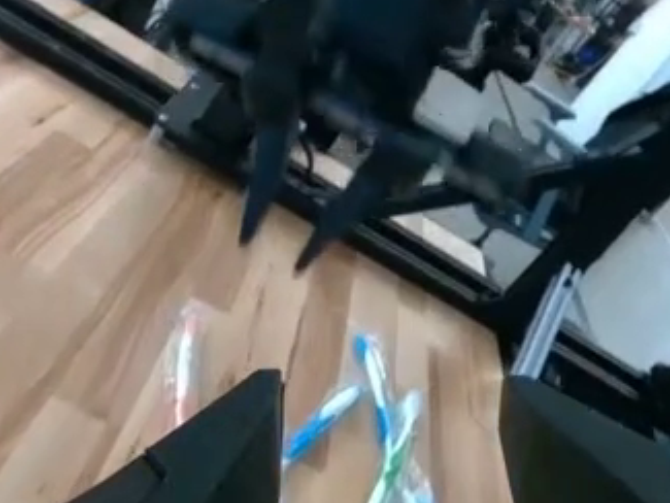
Along the gripper's pointing direction, the toothbrush located at x=339, y=403 lies ahead of the fingertips by 33.9 centimeters.
